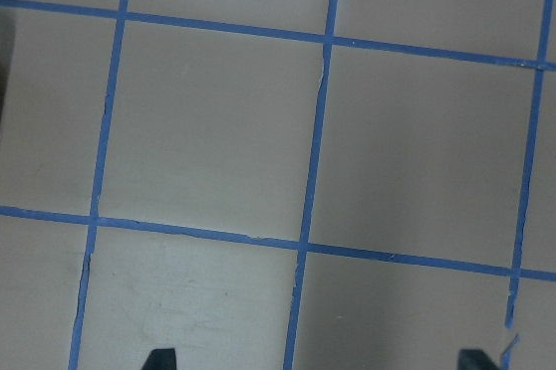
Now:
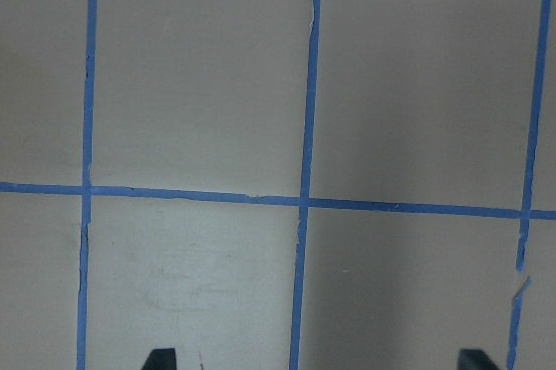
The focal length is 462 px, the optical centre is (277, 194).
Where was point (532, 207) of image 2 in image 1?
[522, 266]
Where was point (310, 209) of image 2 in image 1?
[308, 254]
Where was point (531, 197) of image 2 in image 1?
[521, 256]
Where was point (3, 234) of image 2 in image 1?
[6, 258]
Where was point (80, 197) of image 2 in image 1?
[86, 227]
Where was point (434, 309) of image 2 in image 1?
[424, 361]
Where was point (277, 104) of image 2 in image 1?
[283, 152]
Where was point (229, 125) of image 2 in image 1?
[236, 168]
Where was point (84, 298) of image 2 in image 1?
[79, 328]
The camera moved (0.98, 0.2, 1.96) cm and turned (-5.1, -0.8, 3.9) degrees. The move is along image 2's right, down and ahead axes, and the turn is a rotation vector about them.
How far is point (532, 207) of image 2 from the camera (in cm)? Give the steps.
In image 1: (522, 266)
Lens distortion: small
Corrected for the turn = (522, 266) rotated by (5.1, 0.8, -3.9) degrees = (531, 208)
Shift in x = 531 - 532 = -1 px, too small to triangulate
Depth ≈ 50.1 cm
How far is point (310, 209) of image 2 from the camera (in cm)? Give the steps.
In image 1: (308, 254)
Lens distortion: small
Corrected for the turn = (308, 254) rotated by (5.1, 0.8, -3.9) degrees = (317, 210)
Shift in x = 317 - 310 = 7 px, too small to triangulate
Depth ≈ 50.5 cm
